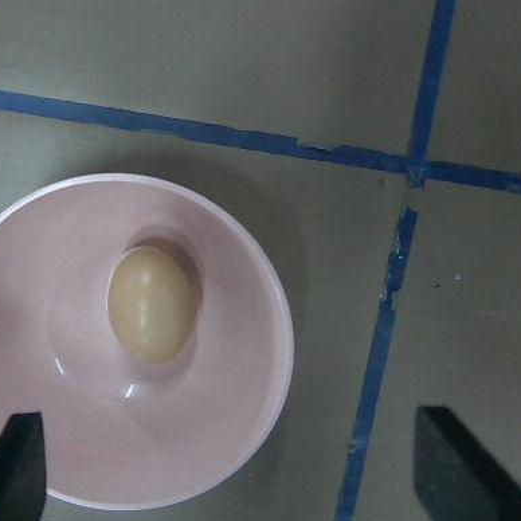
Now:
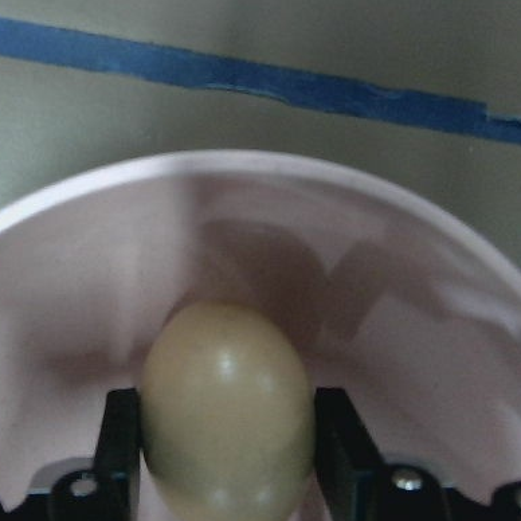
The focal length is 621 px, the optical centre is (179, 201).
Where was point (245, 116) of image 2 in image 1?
[162, 145]
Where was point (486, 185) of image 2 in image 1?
[298, 183]
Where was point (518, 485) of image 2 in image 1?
on the gripper
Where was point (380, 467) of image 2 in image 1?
on the gripper
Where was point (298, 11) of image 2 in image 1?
[190, 89]
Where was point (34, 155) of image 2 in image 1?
[52, 165]
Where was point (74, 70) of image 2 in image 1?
[72, 122]
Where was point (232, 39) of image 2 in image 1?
[155, 105]
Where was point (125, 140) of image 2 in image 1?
[99, 158]
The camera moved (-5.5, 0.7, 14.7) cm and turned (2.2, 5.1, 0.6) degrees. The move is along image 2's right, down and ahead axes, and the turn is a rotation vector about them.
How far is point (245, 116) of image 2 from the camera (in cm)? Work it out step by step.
Same point in image 1: (162, 145)
Lens distortion: small
Corrected for the turn = (162, 145) rotated by (-2.2, -5.1, -0.6) degrees = (106, 169)
Parallax in x = 106 - 245 = -139 px
Pixels from centre = 106 - 179 = -73 px
Depth = (focal length * move right - pixels from centre * move ahead) / parallax = (621 * (-5.5) - (-73) * 14.7) / (-139) = (-3415.5 - (-1073.1)) / (-139) = -2342.4 / (-139) = 16.9 cm
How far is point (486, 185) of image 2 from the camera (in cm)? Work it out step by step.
Same point in image 1: (298, 183)
Lens distortion: small
Corrected for the turn = (298, 183) rotated by (-2.2, -5.1, -0.6) degrees = (241, 206)
Parallax in x = 241 - 486 = -245 px
Pixels from centre = 241 - 179 = 62 px
Depth = (focal length * move right - pixels from centre * move ahead) / parallax = (621 * (-5.5) - 62 * 14.7) / (-245) = (-3415.5 - 911.4) / (-245) = -4326.9 / (-245) = 17.7 cm
